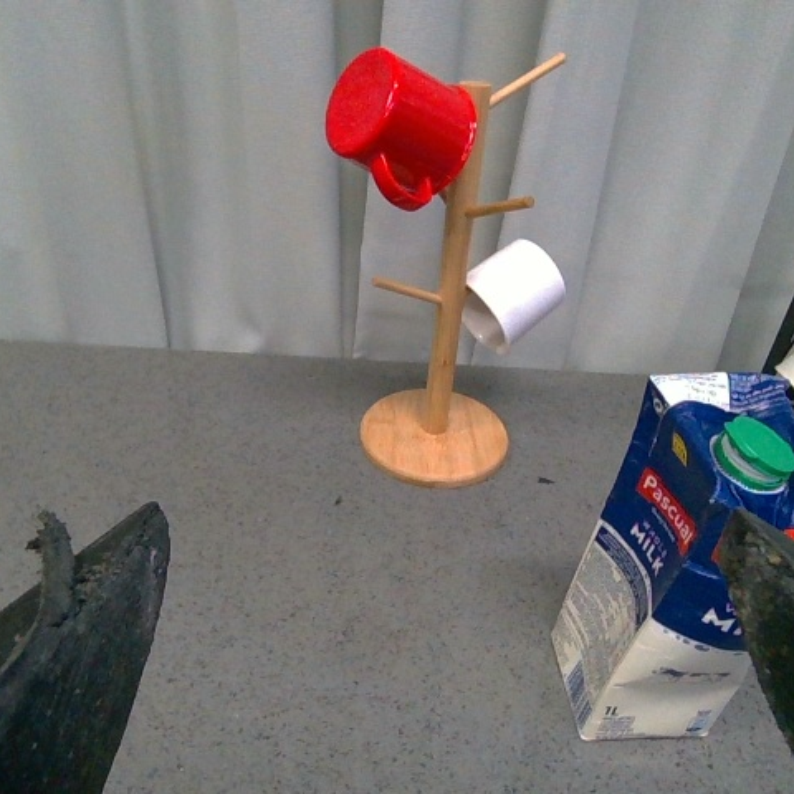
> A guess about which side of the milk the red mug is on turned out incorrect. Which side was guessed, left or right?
right
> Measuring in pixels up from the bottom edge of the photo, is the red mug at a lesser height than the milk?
no
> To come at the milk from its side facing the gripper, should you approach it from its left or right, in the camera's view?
left
